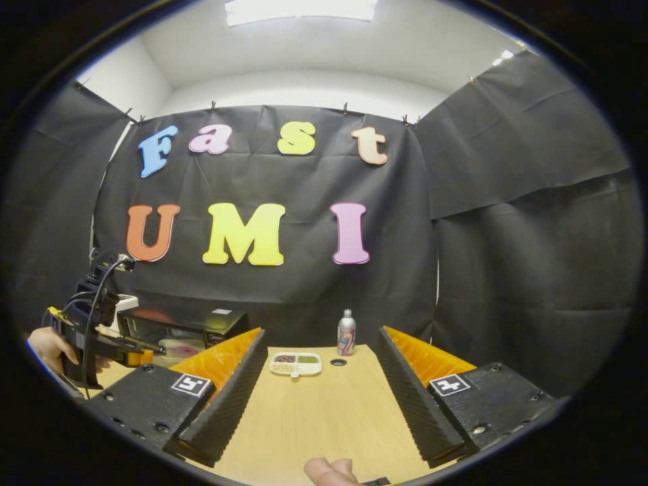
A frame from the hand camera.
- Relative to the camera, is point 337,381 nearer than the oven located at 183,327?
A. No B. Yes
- A. No
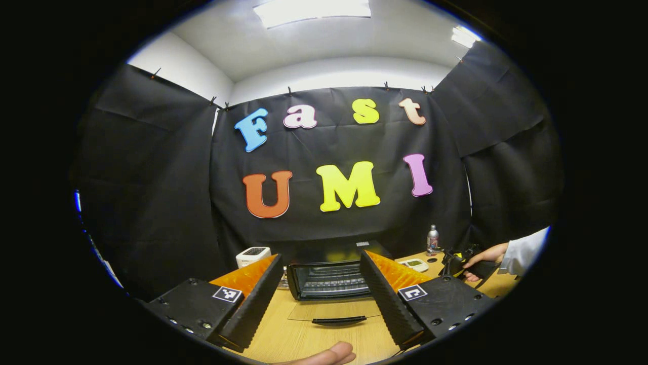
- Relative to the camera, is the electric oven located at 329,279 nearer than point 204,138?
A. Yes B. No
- A. Yes
